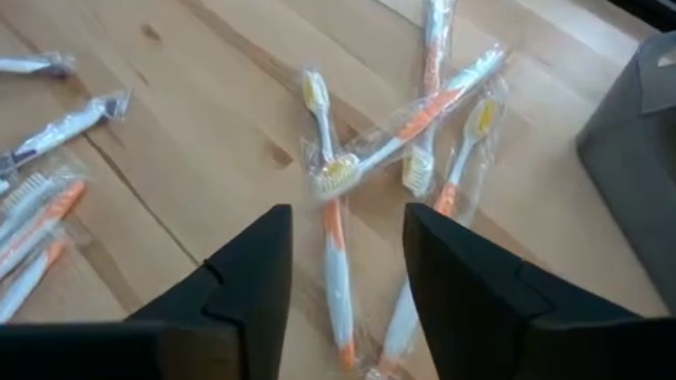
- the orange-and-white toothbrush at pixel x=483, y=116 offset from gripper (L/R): 3.9 in to the right.
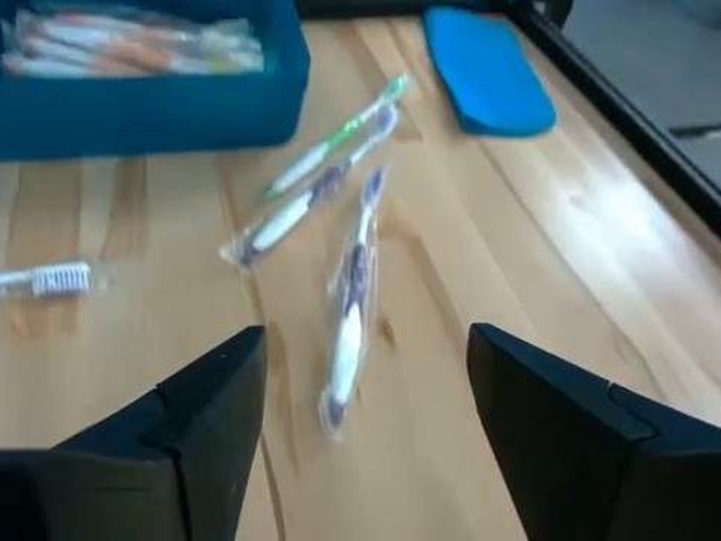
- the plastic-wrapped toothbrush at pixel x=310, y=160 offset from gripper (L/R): 1.1 in to the left.
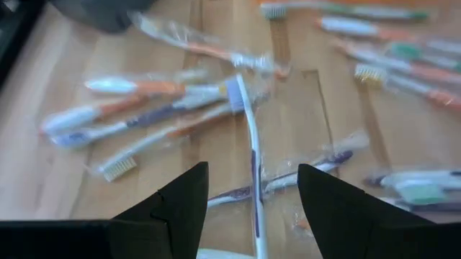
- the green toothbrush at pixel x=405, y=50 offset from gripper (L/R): 6.6 in to the right.
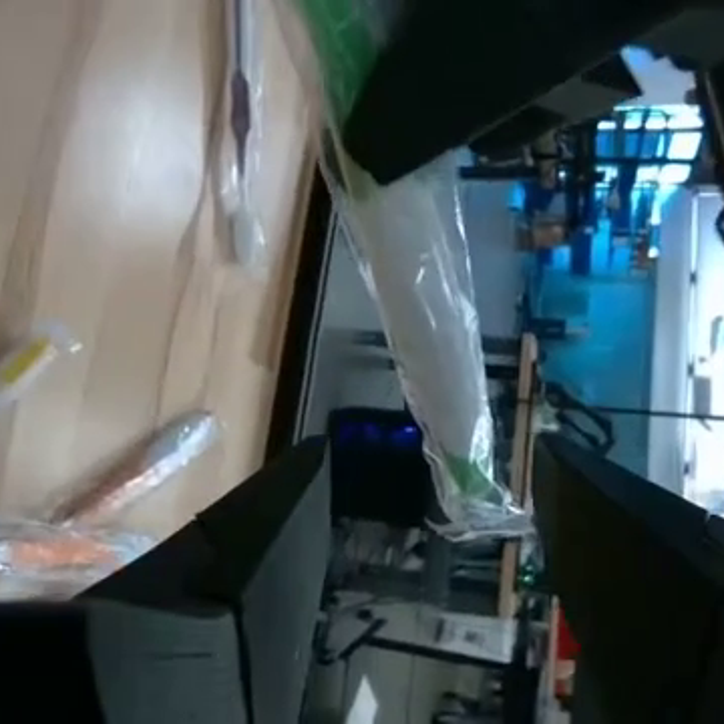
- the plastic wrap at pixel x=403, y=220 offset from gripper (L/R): 0.3 in to the left.
